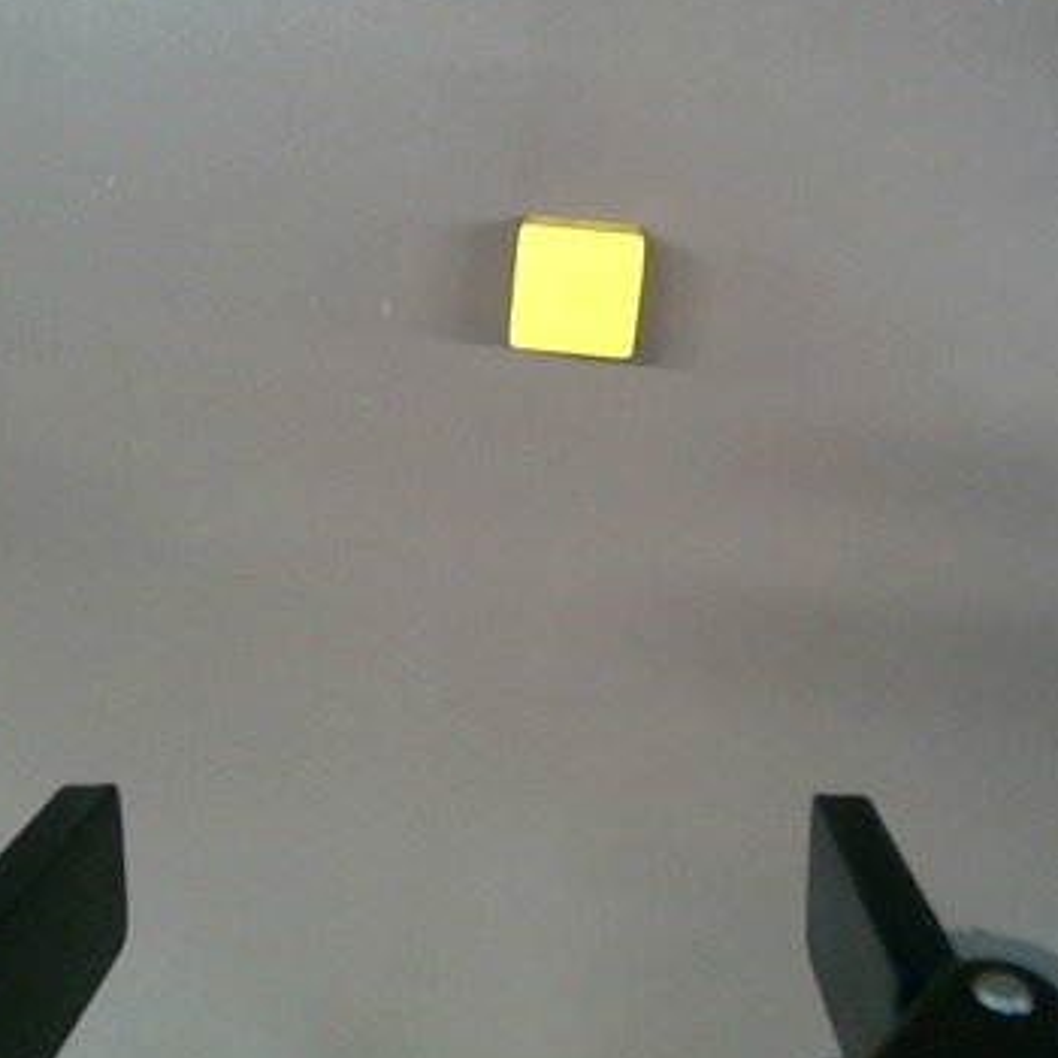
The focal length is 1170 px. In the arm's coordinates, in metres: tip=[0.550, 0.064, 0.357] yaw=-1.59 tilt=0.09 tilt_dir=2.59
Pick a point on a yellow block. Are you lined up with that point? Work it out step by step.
Yellow block: pixel (578, 291)
Where the gripper would land: (557, 377)
Gap right in the image: about 0.010 m
Gap up in the image: about 0.043 m
Image right, in the arm's axes = (cos(yaw), sin(yaw)) = (cos(-1.59), sin(-1.59)) = (-0.019, -1.000)
Image up, in the arm's axes = (-sin(yaw), cos(yaw)) = (1.000, -0.019)
Move = gap right * image right + gap up * image up = 0.010 * (-0.019, -1.000) + 0.043 * (1.000, -0.019) = (0.043, -0.011) m
New position = tip + move = (0.550, 0.064) + (0.043, -0.011) = (0.593, 0.053) m
Distance to move = sqrt(0.043^2 + (-0.011)^2) = 0.044 m
Lined up (within 0.02 m)? 0.044 >= 0.02, so no
